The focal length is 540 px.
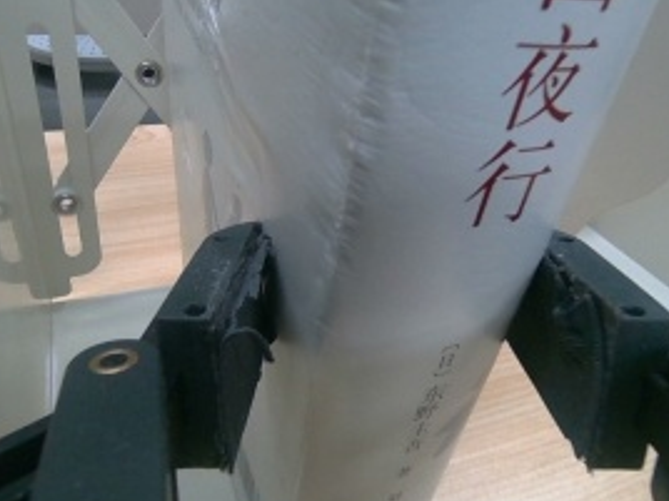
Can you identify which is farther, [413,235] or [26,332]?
[26,332]

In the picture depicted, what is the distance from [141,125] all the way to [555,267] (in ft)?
1.131

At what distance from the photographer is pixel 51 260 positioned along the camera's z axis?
219 millimetres

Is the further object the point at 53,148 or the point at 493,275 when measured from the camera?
the point at 53,148

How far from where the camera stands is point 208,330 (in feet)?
0.232

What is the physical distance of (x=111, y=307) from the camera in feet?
0.767

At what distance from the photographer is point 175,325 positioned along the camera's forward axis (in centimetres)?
7.1

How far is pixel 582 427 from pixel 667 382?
13 mm

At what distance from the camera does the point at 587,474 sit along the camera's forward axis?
204 mm

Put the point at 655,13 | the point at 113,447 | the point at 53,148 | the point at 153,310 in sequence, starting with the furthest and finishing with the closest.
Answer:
1. the point at 53,148
2. the point at 153,310
3. the point at 655,13
4. the point at 113,447

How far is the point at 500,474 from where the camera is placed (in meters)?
0.199

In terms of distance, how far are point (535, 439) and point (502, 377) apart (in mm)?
30

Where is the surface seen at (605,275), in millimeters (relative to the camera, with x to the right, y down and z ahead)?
(40, 4, 81)

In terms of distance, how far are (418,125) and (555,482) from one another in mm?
185

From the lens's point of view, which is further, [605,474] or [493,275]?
[605,474]

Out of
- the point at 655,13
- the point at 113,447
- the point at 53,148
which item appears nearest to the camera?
the point at 113,447

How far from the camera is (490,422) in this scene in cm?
21.7

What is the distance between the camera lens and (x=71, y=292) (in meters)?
0.238

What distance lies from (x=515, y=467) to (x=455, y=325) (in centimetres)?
14.8

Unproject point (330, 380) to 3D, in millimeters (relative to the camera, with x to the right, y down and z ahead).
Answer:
(-1, 20, 84)

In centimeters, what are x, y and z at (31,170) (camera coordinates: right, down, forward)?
(-11.0, -2.9, 19.4)

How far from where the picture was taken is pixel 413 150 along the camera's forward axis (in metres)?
0.063

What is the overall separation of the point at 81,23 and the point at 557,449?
0.756ft
